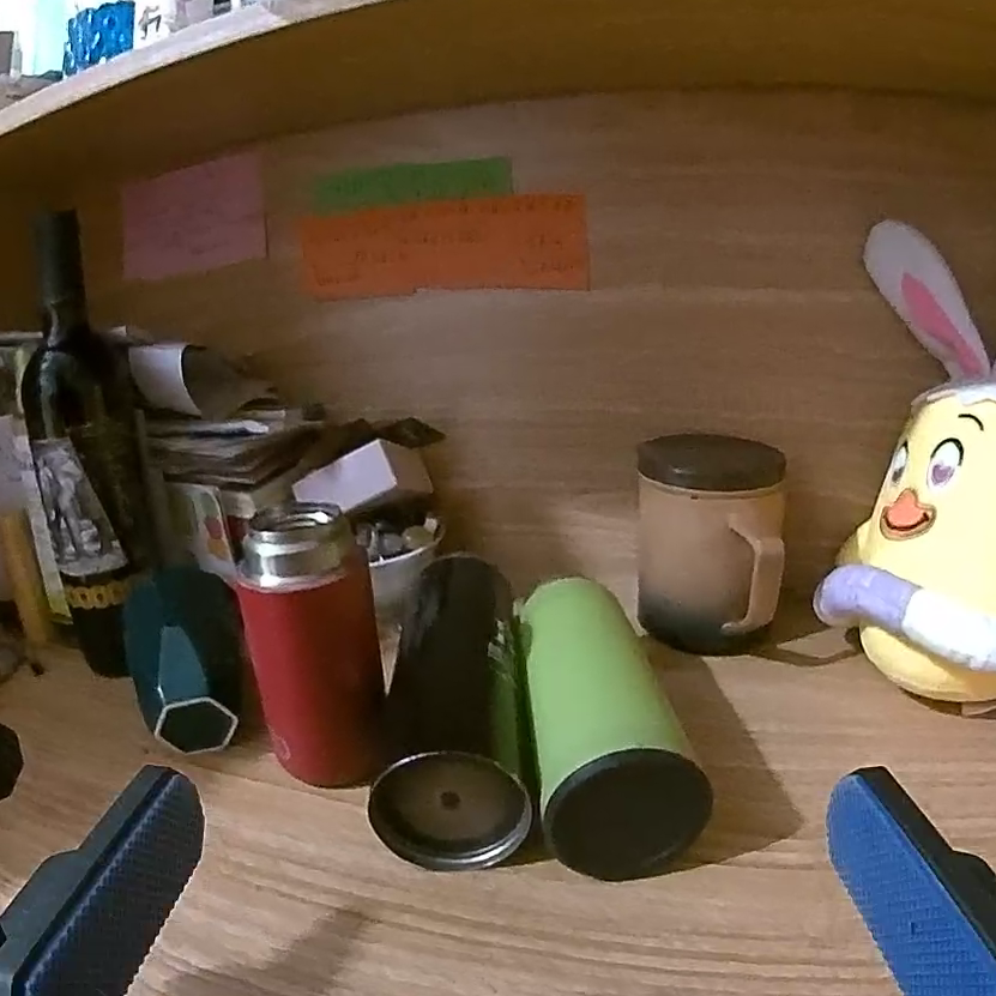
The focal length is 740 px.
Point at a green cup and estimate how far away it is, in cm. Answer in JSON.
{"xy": [623, 791], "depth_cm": 26.6}
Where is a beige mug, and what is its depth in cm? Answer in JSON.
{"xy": [710, 494], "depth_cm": 39.7}
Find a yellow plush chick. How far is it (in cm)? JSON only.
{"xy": [963, 569], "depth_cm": 31.3}
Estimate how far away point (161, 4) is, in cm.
26.4
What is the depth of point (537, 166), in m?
0.43
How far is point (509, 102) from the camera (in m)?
0.42
